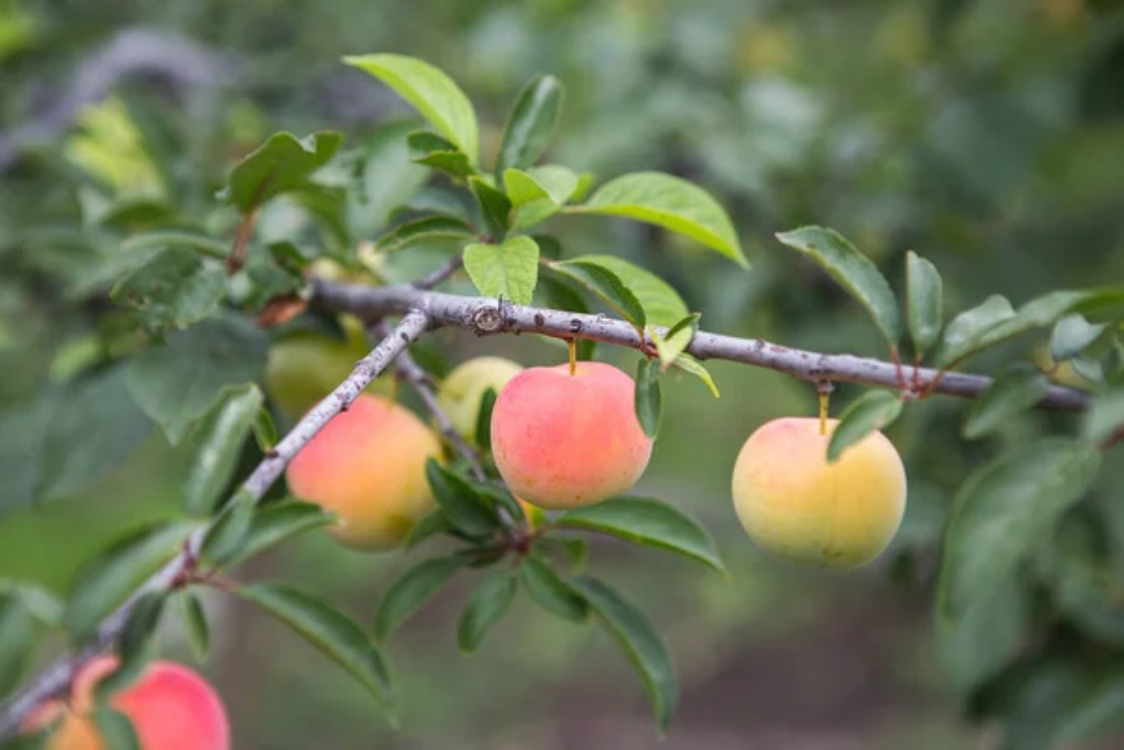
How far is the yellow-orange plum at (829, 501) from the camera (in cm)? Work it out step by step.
Endpoints: (731, 492), (907, 492)
Physical size ≈ 4.3 cm
Size in the image = 907 − 731 = 176 px
Focal length ≈ 3870 px
Distance from the camera = focal length × physical size / size in the image = 3870 × 4.3 / 176 = 94.6 cm
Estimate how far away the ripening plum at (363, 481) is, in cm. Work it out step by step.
Endpoints: (331, 535), (434, 433)
Physical size ≈ 3.8 cm
Size in the image = √((434 − 331)² + (535 − 433)²) = 145 px
Distance from the camera = focal length × physical size / size in the image = 3870 × 3.8 / 145 = 101.4 cm
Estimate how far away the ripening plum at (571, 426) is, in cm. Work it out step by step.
Endpoints: (490, 440), (652, 440)
Physical size ≈ 4.0 cm
Size in the image = 652 − 490 = 162 px
Distance from the camera = focal length × physical size / size in the image = 3870 × 4.0 / 162 = 95.6 cm
